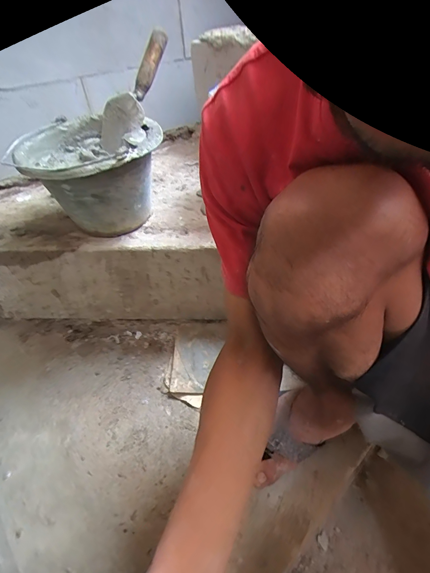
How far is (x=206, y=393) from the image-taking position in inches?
15.98

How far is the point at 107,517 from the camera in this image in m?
0.475

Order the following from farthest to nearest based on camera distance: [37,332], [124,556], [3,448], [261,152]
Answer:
[37,332]
[3,448]
[124,556]
[261,152]

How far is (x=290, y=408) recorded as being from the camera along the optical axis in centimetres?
52.8

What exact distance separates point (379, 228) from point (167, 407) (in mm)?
528

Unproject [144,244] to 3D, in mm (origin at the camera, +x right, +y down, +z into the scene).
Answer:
(-134, -81, 608)

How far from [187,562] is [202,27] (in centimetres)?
137.3

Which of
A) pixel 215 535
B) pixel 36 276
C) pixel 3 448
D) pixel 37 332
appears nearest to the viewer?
pixel 215 535

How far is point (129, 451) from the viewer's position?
1.797ft

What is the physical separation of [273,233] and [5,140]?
1080 mm

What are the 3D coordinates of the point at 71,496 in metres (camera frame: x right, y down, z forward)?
(-0.226, 0.331, 0.504)

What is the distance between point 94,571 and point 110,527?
0.049 metres

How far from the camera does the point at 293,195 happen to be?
8.40 inches

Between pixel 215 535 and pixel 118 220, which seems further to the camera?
pixel 118 220

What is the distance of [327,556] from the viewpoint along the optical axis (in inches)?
23.68

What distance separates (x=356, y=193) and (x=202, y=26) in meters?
1.214

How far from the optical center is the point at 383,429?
342mm

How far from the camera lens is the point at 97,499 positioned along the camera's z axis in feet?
1.617

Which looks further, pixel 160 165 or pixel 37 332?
pixel 160 165

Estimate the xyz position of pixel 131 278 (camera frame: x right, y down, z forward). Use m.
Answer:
(-0.170, -0.017, 0.647)

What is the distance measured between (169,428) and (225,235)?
392mm

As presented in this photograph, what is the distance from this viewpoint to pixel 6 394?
0.647 metres

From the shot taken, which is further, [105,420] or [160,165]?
[160,165]
